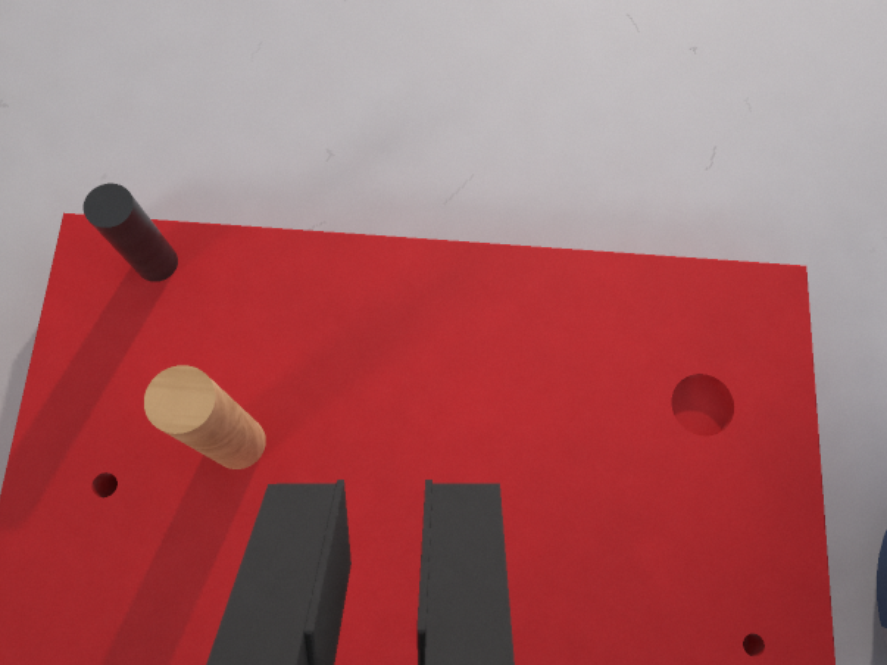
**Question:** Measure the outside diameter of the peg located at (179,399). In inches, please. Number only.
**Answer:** 0.5

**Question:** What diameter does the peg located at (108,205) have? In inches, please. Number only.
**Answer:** 0.4

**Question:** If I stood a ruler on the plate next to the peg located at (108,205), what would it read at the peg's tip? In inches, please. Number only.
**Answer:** 1.2

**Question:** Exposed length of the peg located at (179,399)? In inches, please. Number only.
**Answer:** 1.7

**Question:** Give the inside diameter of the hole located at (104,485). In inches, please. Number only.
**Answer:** 0.2

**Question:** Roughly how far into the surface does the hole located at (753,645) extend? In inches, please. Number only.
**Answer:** 0.4

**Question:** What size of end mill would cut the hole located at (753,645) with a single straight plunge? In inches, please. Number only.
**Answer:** 0.2

